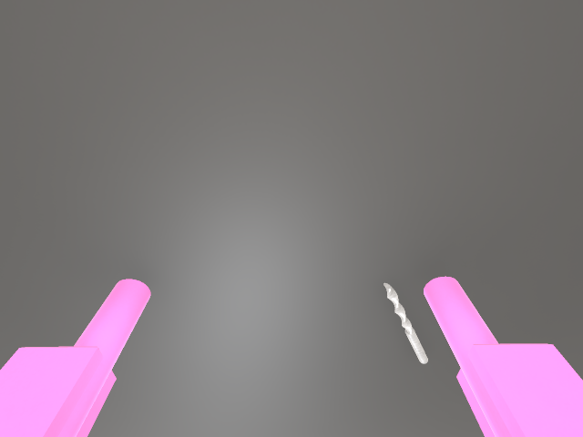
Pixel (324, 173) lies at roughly 10.2 centimetres from the camera.
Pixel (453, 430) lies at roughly 20.8 centimetres from the camera.
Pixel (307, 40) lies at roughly 8.1 centimetres from the camera.
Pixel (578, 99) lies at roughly 9.1 centimetres from the camera.
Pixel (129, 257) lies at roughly 12.0 centimetres from the camera.
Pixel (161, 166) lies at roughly 9.9 centimetres from the camera.
